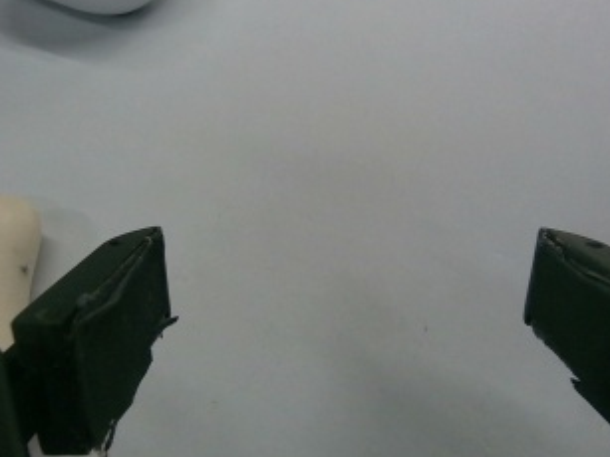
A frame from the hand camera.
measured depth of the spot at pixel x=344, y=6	26.7 centimeters
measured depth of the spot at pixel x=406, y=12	26.3 centimeters
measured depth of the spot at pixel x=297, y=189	18.6 centimeters
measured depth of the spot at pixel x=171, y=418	13.6 centimeters
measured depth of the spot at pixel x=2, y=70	23.5 centimeters
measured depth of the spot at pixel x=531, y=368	14.4 centimeters
